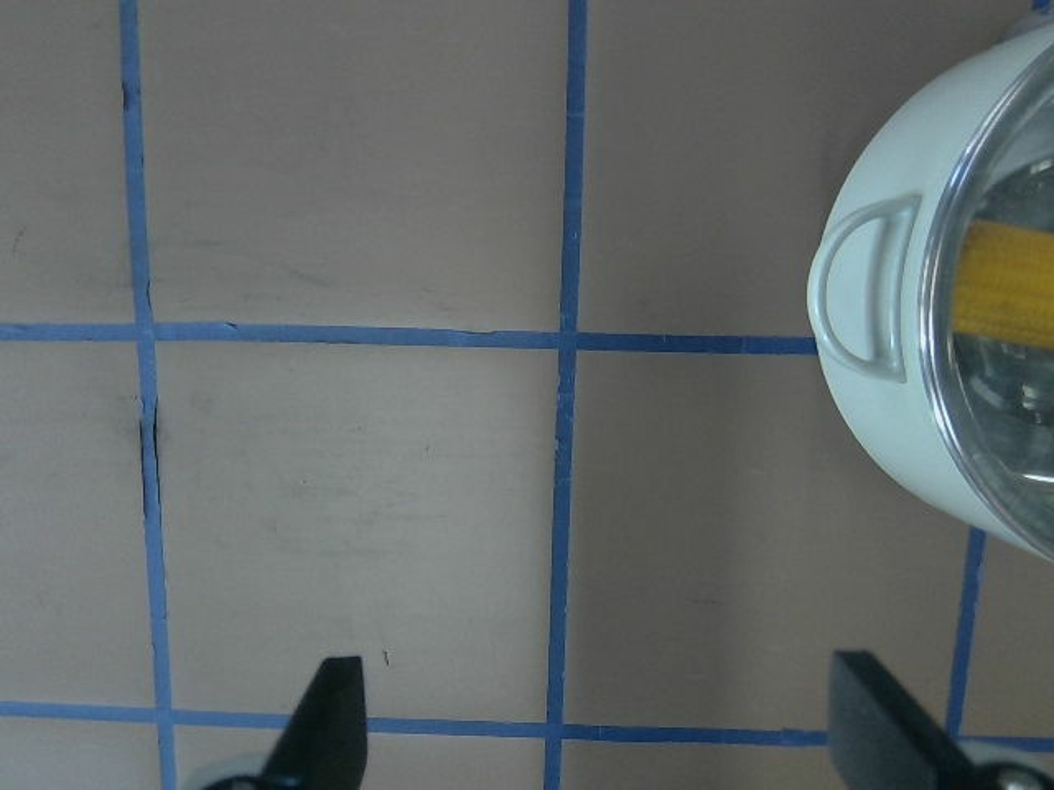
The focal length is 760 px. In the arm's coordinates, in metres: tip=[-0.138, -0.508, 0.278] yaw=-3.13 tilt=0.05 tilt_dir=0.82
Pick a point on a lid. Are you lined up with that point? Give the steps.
Lid: at (985, 313)
Spot straight below the gripper: (569, 430)
Offset right in the picture ≈ 0.181 m
Offset up in the picture ≈ 0.068 m
Picture right, in the arm's axes = (cos(yaw), sin(yaw)) = (cos(-3.13), sin(-3.13)) = (-1.000, -0.012)
Picture up, in the arm's axes = (-sin(yaw), cos(yaw)) = (0.012, -1.000)
Move = offset right × picture right + offset up × picture up = 0.181 × (-1.000, -0.012) + 0.068 × (0.012, -1.000) = (-0.180, -0.070) m
New position = tip + move = (-0.138, -0.508) + (-0.180, -0.070) = (-0.318, -0.578) m
Length of the move = √((-0.180)² + (-0.070)²) = 0.193 m
Lined up (within 0.02 m)? 0.193 ≥ 0.02, so no
